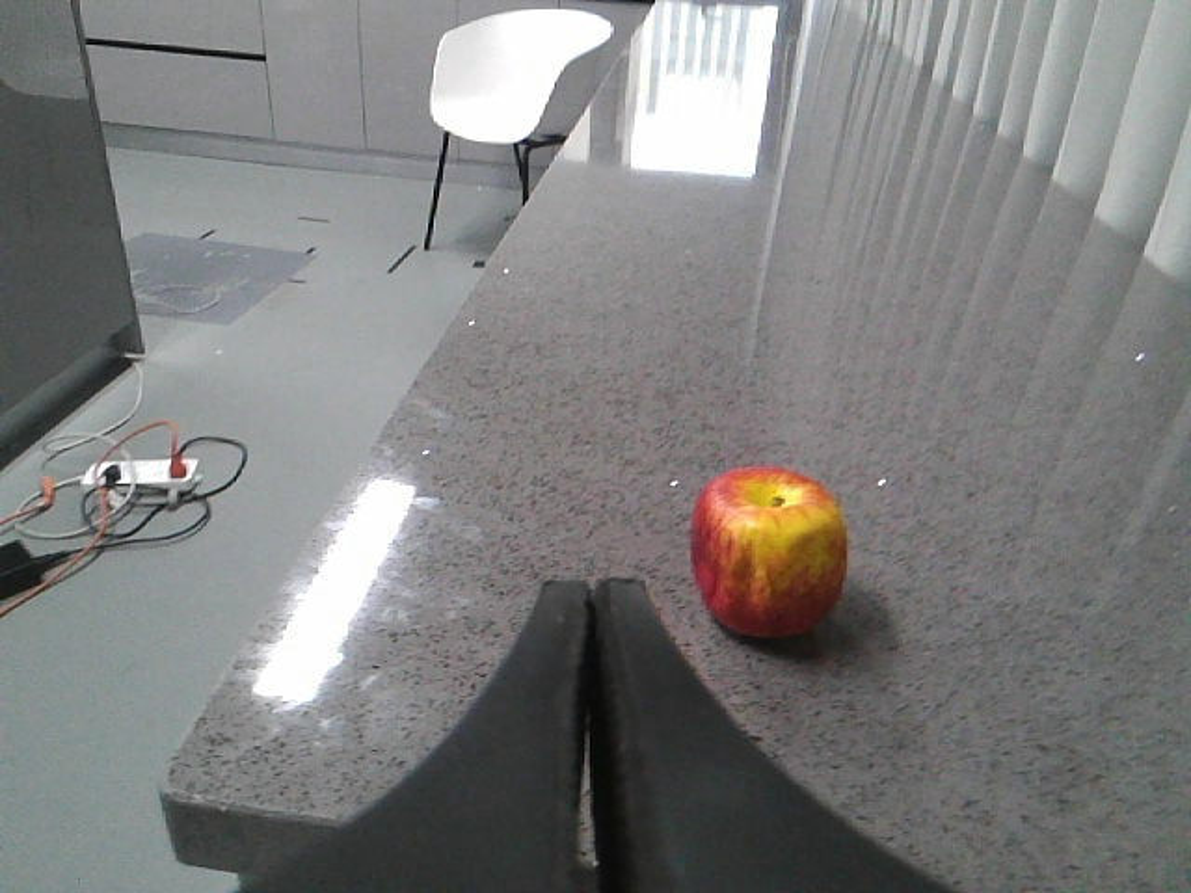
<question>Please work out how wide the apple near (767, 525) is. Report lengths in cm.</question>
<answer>About 6.8 cm.</answer>
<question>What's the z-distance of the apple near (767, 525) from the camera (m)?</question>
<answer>About 0.392 m.</answer>
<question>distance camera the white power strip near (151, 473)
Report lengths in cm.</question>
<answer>About 192.0 cm.</answer>
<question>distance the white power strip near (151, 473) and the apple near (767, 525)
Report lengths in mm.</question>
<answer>About 1821 mm.</answer>
